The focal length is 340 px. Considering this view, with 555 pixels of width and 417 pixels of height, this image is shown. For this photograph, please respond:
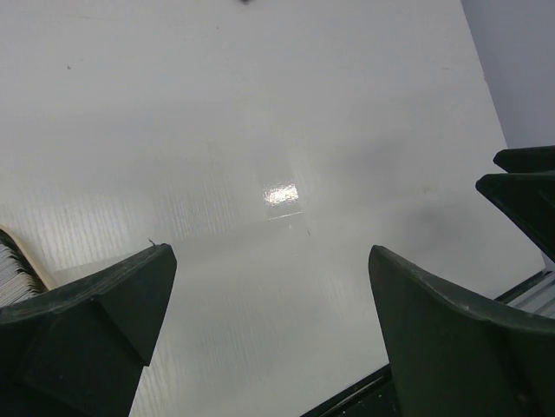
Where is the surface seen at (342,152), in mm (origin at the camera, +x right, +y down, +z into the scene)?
(83, -81, 466)

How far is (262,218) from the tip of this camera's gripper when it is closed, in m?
0.242

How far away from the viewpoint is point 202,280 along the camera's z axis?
0.346 m

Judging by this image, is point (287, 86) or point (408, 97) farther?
point (408, 97)

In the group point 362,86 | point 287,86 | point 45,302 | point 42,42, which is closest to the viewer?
point 45,302

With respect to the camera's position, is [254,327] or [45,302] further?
[254,327]

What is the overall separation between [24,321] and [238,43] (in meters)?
0.423

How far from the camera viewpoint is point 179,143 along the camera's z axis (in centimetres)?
36.1

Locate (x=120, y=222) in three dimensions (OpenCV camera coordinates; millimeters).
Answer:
(-152, 10, 319)

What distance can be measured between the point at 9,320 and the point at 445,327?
0.309 feet

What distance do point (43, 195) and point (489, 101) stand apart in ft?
2.514

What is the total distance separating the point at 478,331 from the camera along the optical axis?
6.7 cm

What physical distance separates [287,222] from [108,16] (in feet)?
0.958

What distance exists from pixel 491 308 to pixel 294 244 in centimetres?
32.5

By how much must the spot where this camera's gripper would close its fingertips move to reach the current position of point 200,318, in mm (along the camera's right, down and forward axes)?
(-76, 90, 189)

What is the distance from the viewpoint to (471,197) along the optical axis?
587 millimetres

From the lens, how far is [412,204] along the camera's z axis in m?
0.513

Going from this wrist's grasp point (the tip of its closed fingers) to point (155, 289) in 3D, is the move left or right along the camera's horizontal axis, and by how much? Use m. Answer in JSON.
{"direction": "left", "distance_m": 0.044}

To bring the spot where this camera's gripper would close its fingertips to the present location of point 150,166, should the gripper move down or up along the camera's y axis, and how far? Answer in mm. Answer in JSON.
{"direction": "up", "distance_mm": 62}

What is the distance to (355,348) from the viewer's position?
41.7cm

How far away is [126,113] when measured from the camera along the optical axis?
0.340m

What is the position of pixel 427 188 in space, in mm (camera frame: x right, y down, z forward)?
(233, -38, 538)

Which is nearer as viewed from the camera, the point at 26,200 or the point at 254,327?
the point at 26,200

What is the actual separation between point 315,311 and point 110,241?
0.235 m

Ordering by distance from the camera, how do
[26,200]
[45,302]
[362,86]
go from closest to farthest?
[45,302]
[26,200]
[362,86]

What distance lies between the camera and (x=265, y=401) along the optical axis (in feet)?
1.158

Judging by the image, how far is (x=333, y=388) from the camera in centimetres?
39.3
